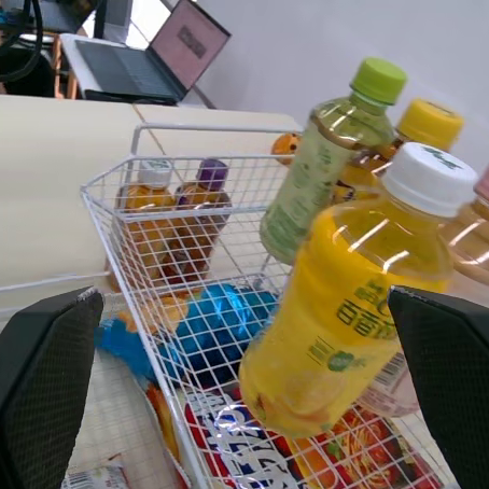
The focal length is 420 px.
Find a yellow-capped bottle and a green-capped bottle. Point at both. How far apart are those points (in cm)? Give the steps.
Yellow-capped bottle: at (330, 339), depth ≈ 17.4 cm
Green-capped bottle: at (349, 124), depth ≈ 26.2 cm
Offset in the image plane ≈ 12.3 cm
Depth offset = 26.2 − 17.4 = 8.8 cm
Total distance = √(offset in the image plane² + depth offset²) = √(12.3² + 8.8²) = 15.1 cm
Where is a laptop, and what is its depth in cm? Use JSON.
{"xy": [157, 74], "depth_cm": 121.3}
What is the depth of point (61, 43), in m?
1.20
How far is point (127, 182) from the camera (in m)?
0.30
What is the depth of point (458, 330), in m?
0.07
